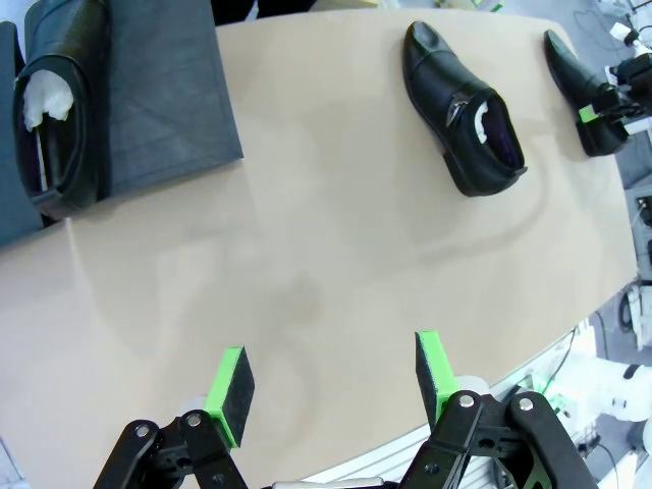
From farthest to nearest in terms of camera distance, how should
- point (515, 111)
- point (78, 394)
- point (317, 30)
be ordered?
point (515, 111) > point (317, 30) > point (78, 394)

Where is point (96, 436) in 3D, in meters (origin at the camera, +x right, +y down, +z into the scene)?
(-0.291, 0.234, 0.358)

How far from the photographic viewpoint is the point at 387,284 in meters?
0.46

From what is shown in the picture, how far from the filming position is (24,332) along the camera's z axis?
0.34 metres

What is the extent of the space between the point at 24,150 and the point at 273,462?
0.44m

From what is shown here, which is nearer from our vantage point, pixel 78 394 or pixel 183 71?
pixel 183 71

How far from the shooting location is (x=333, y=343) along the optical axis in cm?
44.3

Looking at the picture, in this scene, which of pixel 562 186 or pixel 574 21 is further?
pixel 574 21

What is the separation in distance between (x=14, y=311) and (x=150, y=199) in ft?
0.78

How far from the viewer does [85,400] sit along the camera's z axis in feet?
1.18

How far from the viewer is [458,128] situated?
43.1cm

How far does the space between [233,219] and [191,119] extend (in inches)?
5.02

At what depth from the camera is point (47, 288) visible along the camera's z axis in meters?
0.35

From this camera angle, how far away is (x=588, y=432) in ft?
2.42

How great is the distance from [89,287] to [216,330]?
0.16 meters

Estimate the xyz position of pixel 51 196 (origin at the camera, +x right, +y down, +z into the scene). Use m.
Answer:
(-0.205, -0.040, 0.218)

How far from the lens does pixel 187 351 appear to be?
0.40 m

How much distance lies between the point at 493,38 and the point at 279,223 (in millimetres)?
504

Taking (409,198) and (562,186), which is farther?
(562,186)

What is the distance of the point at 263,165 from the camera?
430 mm

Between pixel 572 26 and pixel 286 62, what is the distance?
114.14 inches

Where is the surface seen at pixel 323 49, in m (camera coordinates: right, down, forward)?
(-0.006, -0.274, 0.454)

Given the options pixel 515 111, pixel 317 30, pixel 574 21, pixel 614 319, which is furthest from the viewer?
pixel 574 21
